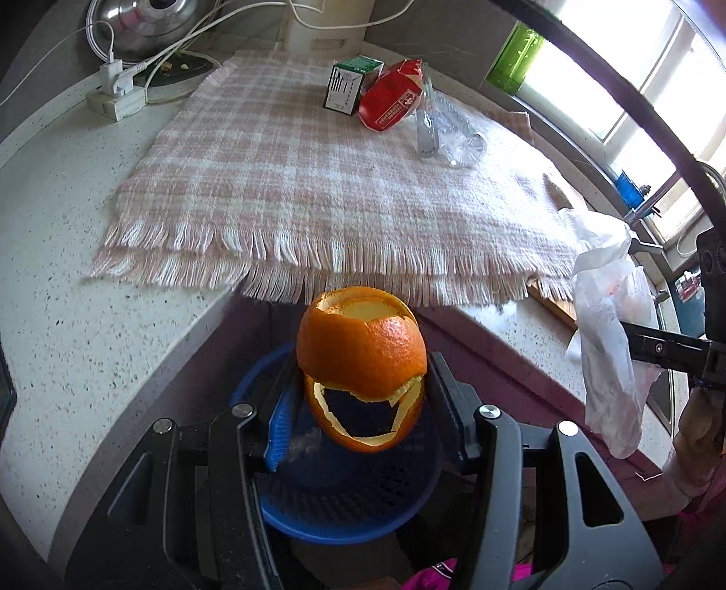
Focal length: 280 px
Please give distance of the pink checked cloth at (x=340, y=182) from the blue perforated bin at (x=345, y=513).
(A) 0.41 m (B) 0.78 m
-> A
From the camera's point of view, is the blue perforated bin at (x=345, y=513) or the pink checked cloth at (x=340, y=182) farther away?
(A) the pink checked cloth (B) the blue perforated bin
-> B
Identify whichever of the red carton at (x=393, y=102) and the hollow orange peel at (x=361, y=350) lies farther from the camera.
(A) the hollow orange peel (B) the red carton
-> B
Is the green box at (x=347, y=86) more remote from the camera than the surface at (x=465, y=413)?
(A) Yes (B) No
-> A
